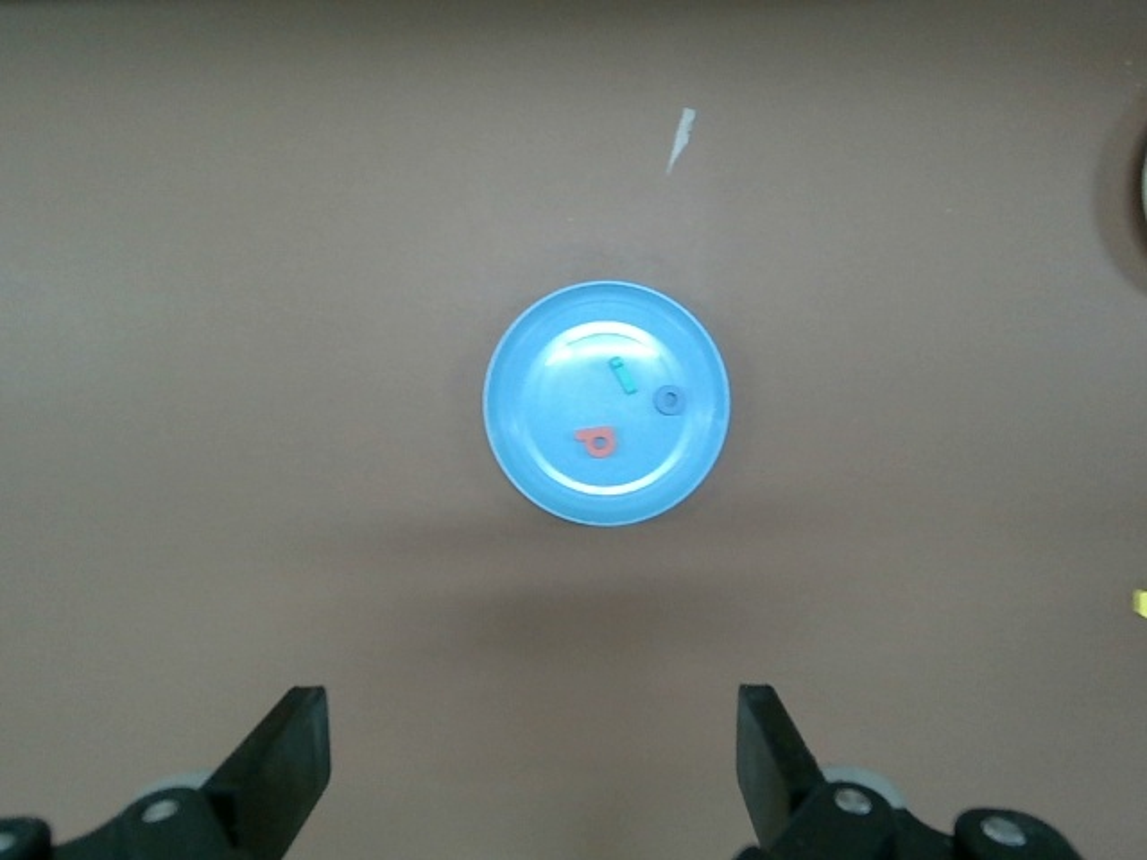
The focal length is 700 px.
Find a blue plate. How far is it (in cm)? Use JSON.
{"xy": [606, 384], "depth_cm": 57.7}
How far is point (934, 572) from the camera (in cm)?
59.3
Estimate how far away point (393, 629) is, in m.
0.601
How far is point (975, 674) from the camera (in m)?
0.600
